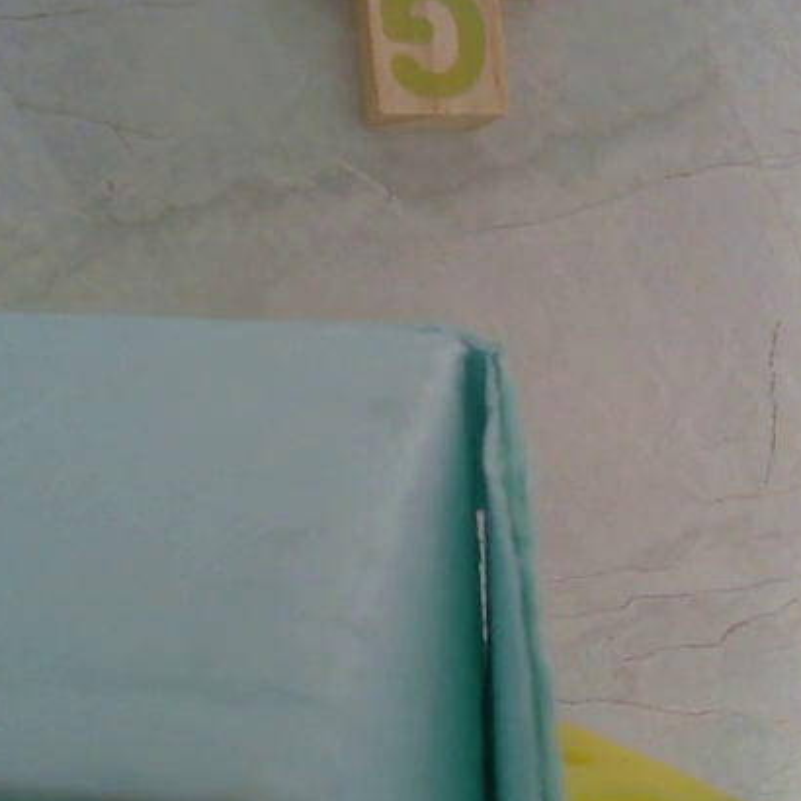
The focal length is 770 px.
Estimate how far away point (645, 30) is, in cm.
18.9
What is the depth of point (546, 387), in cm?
19.3
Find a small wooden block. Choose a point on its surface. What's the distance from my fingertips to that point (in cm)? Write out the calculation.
Where the fingertips would meet: at (480, 757), depth ≈ 9.3 cm
Small wooden block: at (434, 59), depth ≈ 15.9 cm
Forward = object depth - fingertip depth = 15.9 - 9.3 = 6.6 cm
Right of the fingertips ≈ -0.8 cm
Down from the fingertips ≈ -12.0 cm
Distance = √(forward² + right² + down²) = √(6.6² + (-0.8)² + (-12.0)²) = 13.7 cm
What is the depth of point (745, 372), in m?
0.212
